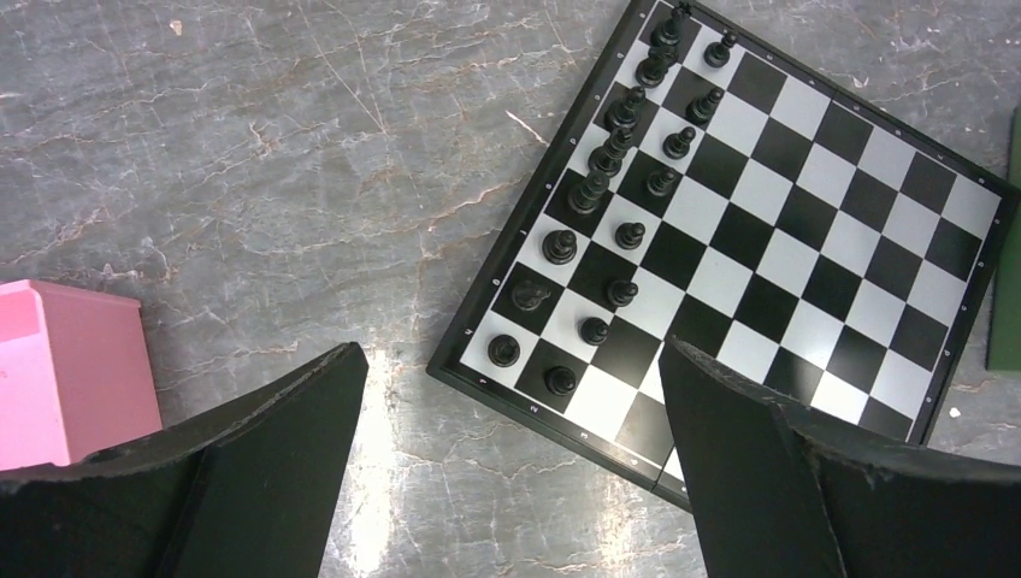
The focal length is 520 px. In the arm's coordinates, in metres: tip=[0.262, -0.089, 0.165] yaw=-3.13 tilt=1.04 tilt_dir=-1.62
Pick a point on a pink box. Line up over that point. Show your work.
Pink box: pixel (80, 408)
Going straight down, the gripper lands at: (488, 363)
Offset right in the picture ≈ -0.177 m
Offset up in the picture ≈ -0.020 m
Picture right, in the arm's axes = (cos(yaw), sin(yaw)) = (cos(-3.13), sin(-3.13)) = (-1.000, -0.012)
Picture up, in the arm's axes = (-sin(yaw), cos(yaw)) = (0.012, -1.000)
Move = offset right × picture right + offset up × picture up = -0.177 × (-1.000, -0.012) + (-0.020) × (0.012, -1.000) = (0.177, 0.022) m
Goal = tip + move = (0.262, -0.089) + (0.177, 0.022) = (0.439, -0.067) m
Distance to move = √(0.177² + 0.022²) = 0.178 m
Already lined up (within 0.02 m)? 0.178 ≥ 0.02, so no
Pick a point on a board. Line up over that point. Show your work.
Board: pixel (813, 258)
Going straight down, the gripper lands at: (488, 363)
Offset right in the picture ≈ 0.196 m
Offset up in the picture ≈ 0.062 m
Picture right, in the arm's axes = (cos(yaw), sin(yaw)) = (cos(-3.13), sin(-3.13)) = (-1.000, -0.012)
Picture up, in the arm's axes = (-sin(yaw), cos(yaw)) = (0.012, -1.000)
Move = offset right × picture right + offset up × picture up = 0.196 × (-1.000, -0.012) + 0.062 × (0.012, -1.000) = (-0.195, -0.064) m
Goal = tip + move = (0.262, -0.089) + (-0.195, -0.064) = (0.067, -0.153) m
Distance to move = √((-0.195)² + (-0.064)²) = 0.205 m
Already lined up (within 0.02 m)? 0.205 ≥ 0.02, so no
